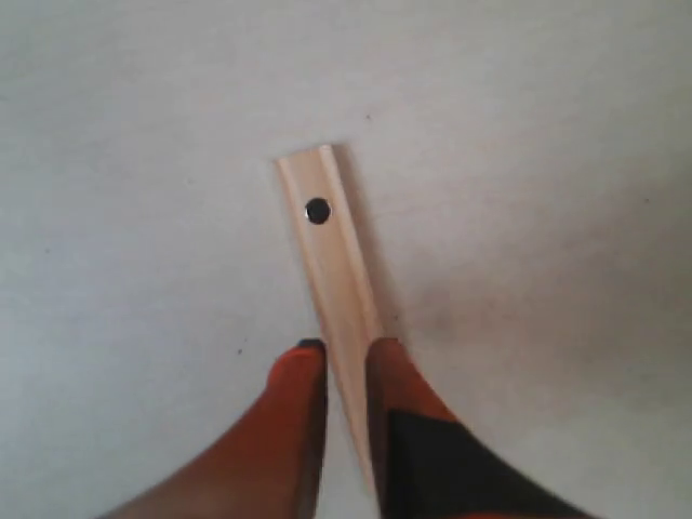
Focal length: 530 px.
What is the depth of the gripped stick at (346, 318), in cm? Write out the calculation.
True size ~ 1.6 cm
Edges: (321, 325), (377, 310)
Size in pixels = sqrt((377 - 321)**2 + (325 - 310)**2) = 58 px
Depth = focal length * true size / size in pixels = 530 * 1.6 / 58 = 14.6 cm
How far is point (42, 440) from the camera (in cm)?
14.8
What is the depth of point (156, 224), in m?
0.147
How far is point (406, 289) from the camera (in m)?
0.154
